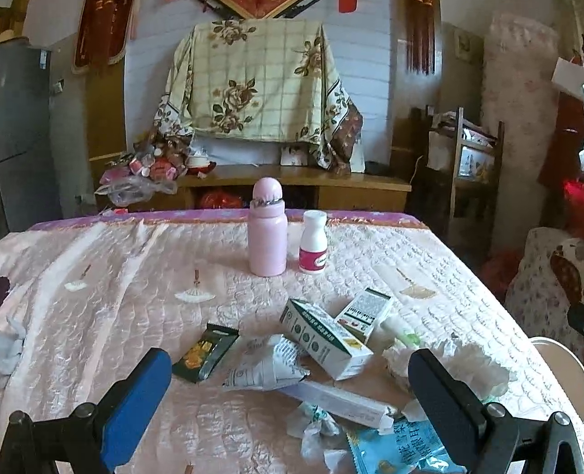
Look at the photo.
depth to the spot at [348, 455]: 0.2 meters
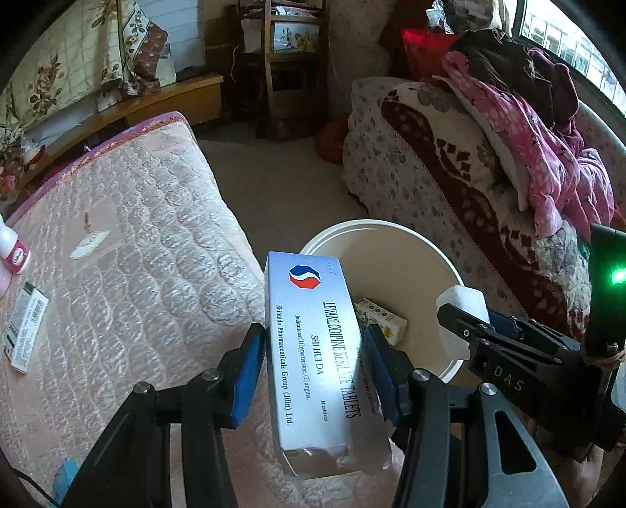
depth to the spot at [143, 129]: 0.4 meters
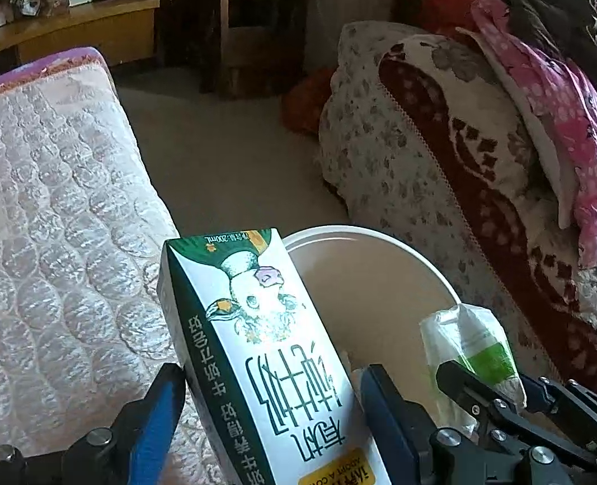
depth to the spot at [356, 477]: 0.1 meters
